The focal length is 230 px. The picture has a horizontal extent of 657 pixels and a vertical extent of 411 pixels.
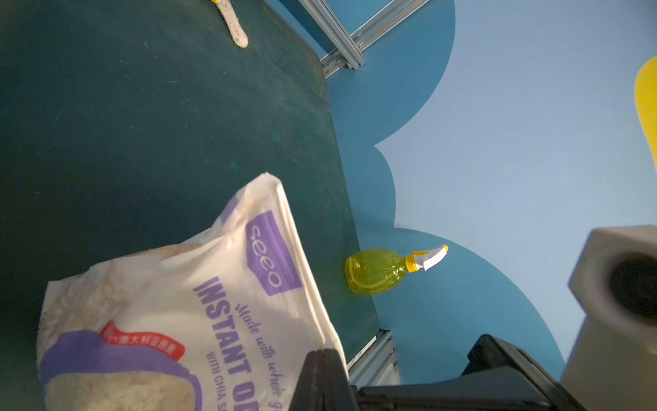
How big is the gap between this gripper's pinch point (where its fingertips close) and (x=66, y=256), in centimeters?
20.9

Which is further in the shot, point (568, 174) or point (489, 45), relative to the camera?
point (489, 45)

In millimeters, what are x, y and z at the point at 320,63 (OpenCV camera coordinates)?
(-11, -381, 592)

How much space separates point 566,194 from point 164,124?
62.8 centimetres

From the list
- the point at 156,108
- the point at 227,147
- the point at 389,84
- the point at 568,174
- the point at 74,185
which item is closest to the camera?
the point at 74,185

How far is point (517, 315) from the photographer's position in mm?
454

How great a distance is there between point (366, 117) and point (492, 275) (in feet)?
1.425

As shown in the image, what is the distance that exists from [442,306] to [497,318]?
101 mm

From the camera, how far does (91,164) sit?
0.634 ft

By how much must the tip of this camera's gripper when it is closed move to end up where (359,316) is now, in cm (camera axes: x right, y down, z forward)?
(7.6, 14.1, 40.2)

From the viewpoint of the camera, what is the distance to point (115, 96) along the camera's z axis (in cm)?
21.6

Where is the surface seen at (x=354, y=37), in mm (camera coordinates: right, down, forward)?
(72, -416, 556)

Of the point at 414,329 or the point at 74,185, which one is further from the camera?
the point at 414,329

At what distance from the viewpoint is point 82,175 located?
18.8cm

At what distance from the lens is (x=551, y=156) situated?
0.416m

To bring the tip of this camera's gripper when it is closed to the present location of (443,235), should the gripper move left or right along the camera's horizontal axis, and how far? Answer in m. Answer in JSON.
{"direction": "right", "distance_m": 0.265}

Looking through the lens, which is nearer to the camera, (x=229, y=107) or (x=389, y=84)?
(x=229, y=107)

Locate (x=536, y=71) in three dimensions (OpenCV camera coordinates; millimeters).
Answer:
(388, -258, 421)

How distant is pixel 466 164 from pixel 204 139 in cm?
48.8

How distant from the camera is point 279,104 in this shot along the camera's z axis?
16.42 inches

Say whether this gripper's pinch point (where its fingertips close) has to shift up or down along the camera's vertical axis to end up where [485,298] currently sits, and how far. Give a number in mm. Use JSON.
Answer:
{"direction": "down", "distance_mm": 99}

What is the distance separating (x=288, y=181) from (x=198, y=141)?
5.91 inches

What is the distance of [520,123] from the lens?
435 mm

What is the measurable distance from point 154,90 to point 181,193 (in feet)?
0.350

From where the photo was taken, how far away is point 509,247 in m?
0.454

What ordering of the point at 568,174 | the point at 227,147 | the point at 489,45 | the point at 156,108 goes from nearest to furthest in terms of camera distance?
1. the point at 156,108
2. the point at 227,147
3. the point at 568,174
4. the point at 489,45

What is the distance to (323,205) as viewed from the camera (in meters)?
0.471
